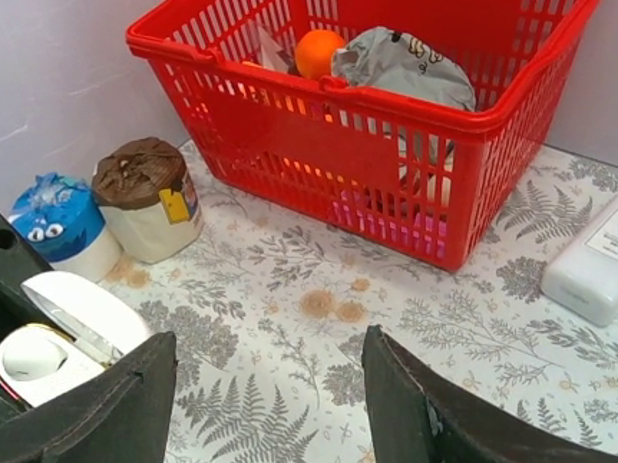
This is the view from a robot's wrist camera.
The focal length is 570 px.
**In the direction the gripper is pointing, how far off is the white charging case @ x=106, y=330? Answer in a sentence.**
The axial distance from the jaws to the white charging case @ x=106, y=330 is 11 mm.

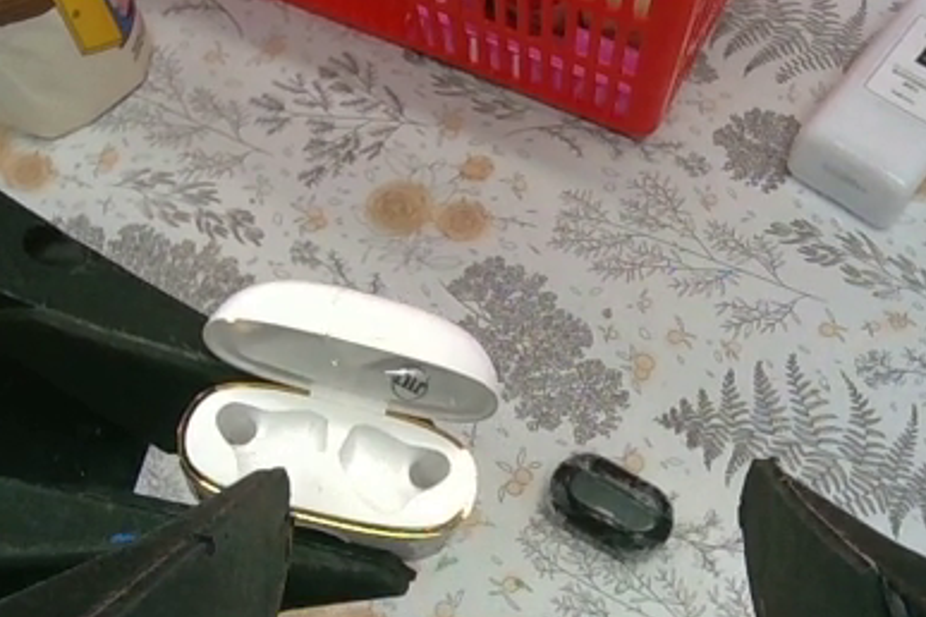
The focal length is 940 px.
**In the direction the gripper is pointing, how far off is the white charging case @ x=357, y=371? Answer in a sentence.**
The axial distance from the jaws to the white charging case @ x=357, y=371 is 27 mm.

